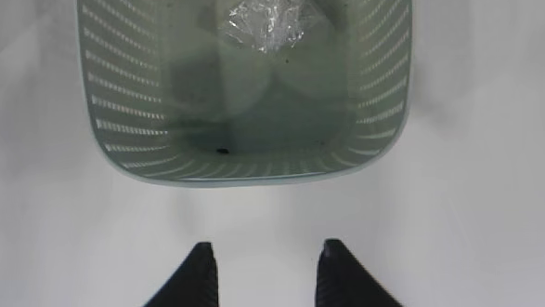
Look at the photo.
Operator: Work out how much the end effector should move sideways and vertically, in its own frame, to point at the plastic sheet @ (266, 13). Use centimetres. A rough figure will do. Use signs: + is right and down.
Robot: [1, -4]
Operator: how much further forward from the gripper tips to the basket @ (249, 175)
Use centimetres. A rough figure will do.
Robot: 9
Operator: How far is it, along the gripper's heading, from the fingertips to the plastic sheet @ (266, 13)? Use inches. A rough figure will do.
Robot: 7
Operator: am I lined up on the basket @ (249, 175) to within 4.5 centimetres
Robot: yes
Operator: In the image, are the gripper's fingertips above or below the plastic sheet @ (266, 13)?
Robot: below
